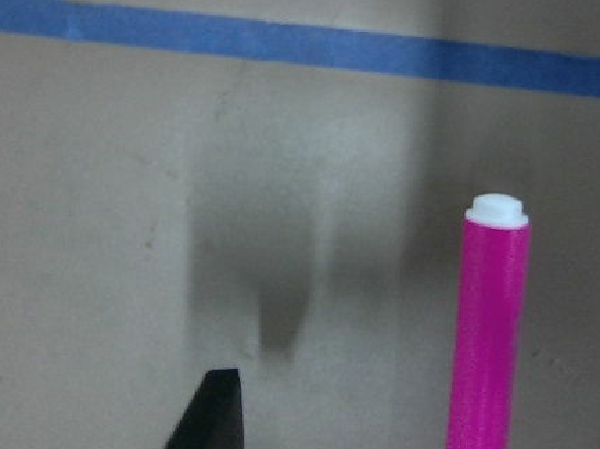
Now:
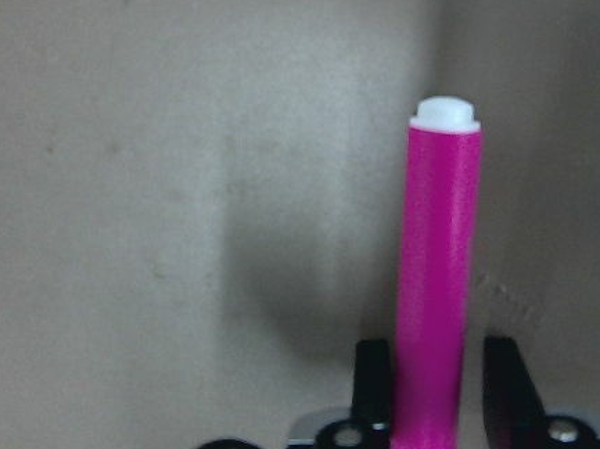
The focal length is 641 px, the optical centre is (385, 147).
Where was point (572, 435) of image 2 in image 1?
on the gripper
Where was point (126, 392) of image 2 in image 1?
out of view
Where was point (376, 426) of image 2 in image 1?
on the gripper
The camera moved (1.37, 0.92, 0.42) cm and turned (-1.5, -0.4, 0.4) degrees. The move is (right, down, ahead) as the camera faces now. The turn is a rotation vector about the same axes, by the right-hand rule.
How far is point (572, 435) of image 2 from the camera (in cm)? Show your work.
Same point in image 1: it moves with the camera, so can't triangulate
Estimated depth ≈ 11.3 cm
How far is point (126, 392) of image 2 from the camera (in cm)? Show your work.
Same point in image 1: out of view, so can't triangulate
Estimated depth ≈ 15.9 cm
